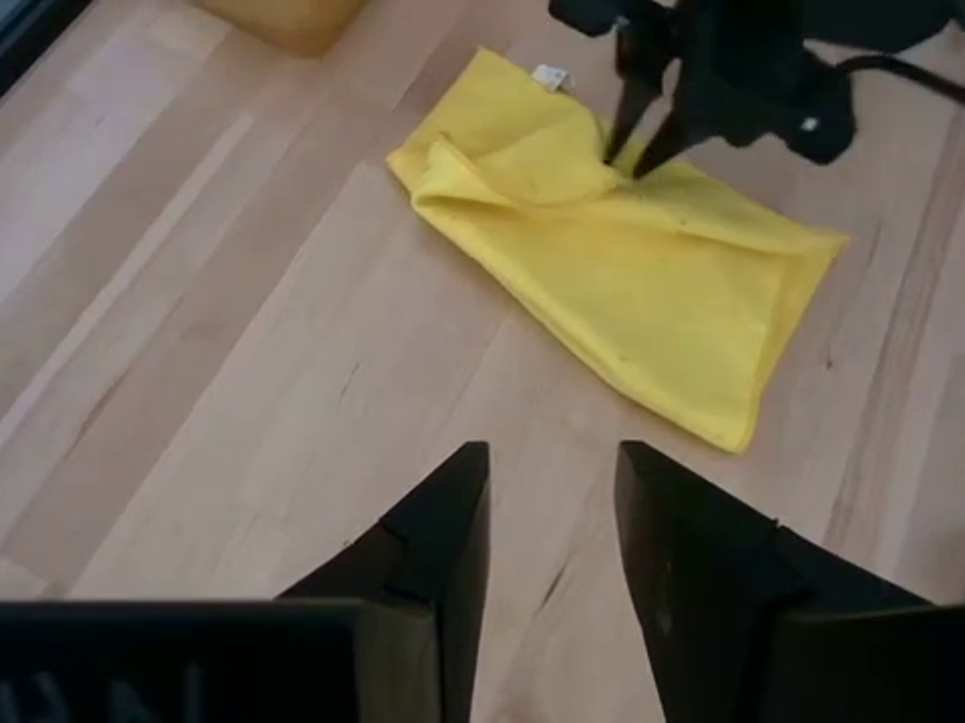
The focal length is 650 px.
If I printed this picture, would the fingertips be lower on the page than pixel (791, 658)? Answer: no
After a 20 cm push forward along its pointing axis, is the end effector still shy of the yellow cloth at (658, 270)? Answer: yes
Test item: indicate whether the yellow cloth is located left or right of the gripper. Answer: right
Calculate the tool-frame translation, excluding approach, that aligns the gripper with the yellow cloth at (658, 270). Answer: right 10.2 cm, down 3.1 cm
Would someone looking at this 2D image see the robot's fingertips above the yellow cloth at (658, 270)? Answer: no
